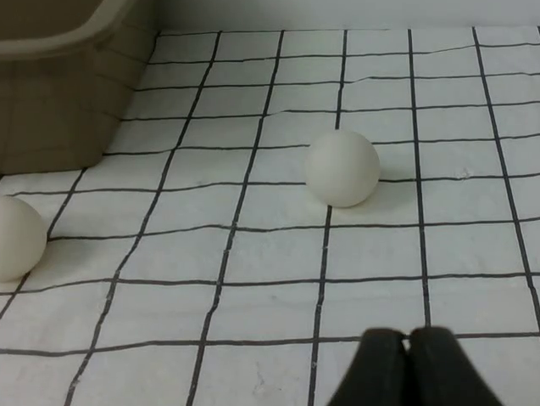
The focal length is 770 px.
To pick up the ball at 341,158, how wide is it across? Just about 3.8 cm.
